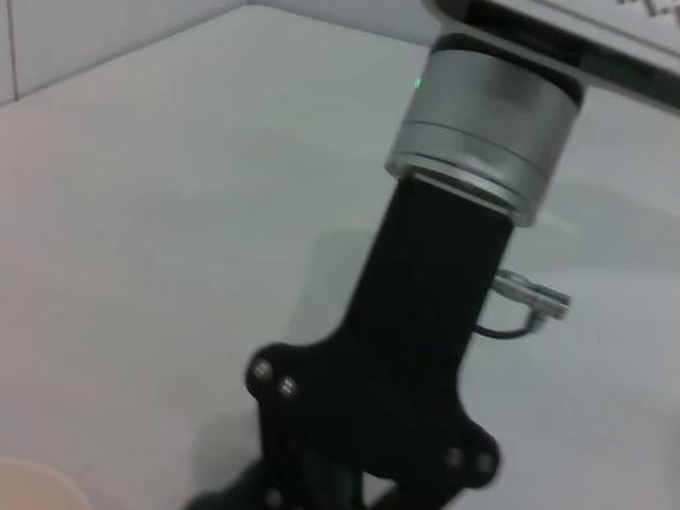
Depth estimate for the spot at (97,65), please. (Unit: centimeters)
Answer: 69.7
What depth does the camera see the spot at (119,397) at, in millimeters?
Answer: 369
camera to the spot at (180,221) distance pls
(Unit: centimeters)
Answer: 50.4
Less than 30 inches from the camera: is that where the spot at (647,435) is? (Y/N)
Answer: Y
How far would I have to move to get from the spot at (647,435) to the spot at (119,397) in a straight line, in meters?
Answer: 0.253
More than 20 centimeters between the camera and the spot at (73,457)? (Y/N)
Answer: Y
